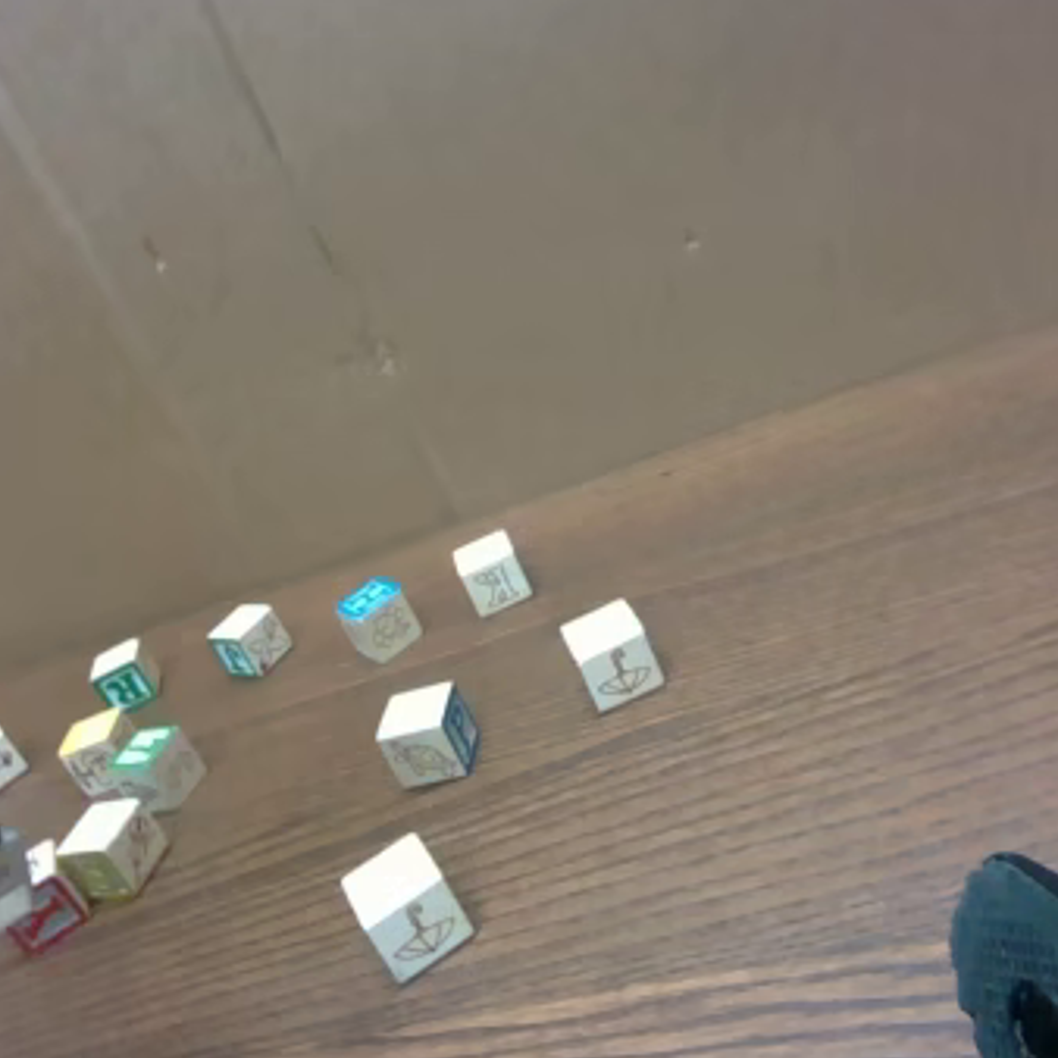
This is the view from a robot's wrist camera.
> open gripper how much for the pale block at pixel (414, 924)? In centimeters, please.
2.9 centimeters
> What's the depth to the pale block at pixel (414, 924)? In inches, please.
13.1 inches
